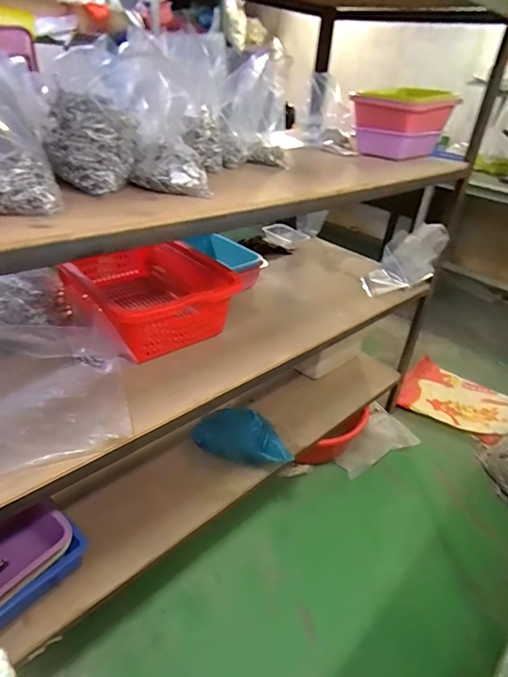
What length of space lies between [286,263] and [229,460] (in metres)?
0.671

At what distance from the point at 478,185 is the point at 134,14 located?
1.823m

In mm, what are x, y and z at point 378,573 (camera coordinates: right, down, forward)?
(348, 658, 1188)

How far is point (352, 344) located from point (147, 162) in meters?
1.027

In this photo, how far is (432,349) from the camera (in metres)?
2.018

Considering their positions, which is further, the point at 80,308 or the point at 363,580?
the point at 363,580

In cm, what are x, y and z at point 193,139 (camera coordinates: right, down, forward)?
(-11.5, -37.9, 80.9)

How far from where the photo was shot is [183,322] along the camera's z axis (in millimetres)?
885

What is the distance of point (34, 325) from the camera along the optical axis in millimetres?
886

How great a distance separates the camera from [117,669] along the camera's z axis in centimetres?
94.6

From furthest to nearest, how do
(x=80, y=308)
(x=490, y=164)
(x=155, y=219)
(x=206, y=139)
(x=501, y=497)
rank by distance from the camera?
(x=490, y=164)
(x=501, y=497)
(x=80, y=308)
(x=206, y=139)
(x=155, y=219)

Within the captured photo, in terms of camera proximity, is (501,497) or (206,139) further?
(501,497)

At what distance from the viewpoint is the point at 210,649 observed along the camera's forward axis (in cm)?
99.8

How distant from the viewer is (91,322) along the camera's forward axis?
0.936 m

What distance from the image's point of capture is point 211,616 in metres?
1.050

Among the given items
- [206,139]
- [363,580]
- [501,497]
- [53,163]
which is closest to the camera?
[53,163]

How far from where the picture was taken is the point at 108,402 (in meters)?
0.774

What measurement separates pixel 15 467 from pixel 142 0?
204.4 cm

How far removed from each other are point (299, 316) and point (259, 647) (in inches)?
31.99

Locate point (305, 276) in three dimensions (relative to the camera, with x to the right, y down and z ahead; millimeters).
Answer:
(165, -199, 1369)

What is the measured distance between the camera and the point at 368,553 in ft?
4.041

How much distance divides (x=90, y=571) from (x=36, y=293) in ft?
1.978
